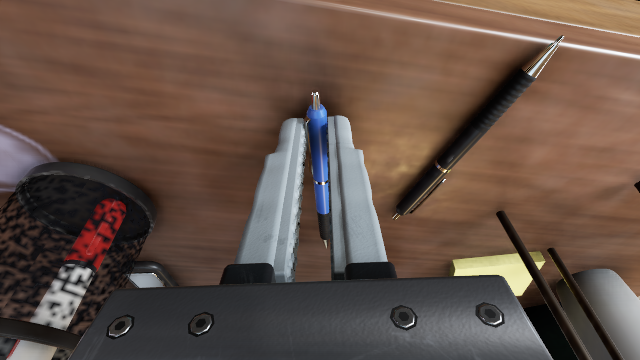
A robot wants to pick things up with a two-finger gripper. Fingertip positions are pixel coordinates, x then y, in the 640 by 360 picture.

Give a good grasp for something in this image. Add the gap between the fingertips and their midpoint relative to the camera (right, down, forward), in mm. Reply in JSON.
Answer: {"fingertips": [[431, 139], [475, 153]], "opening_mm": 31, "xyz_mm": [79, -19, 183]}

